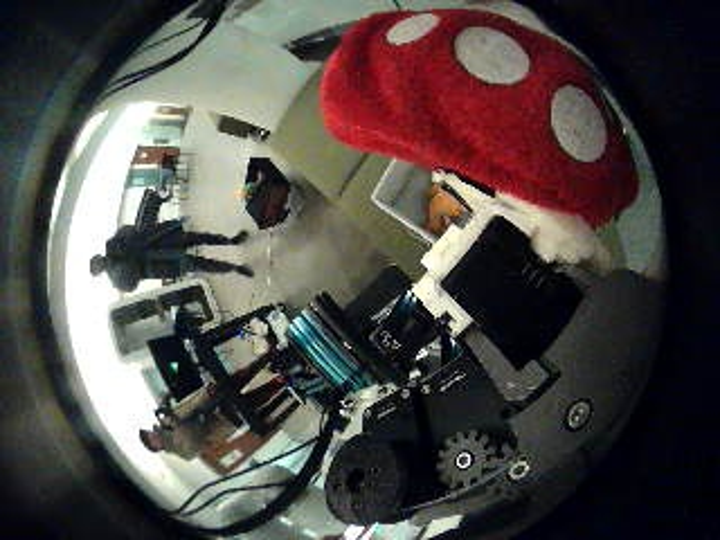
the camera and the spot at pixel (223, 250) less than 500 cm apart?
Yes
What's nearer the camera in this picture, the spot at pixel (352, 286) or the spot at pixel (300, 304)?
spot at pixel (352, 286)
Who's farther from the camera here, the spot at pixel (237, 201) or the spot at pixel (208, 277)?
spot at pixel (208, 277)
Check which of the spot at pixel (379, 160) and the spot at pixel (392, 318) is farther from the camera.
spot at pixel (379, 160)
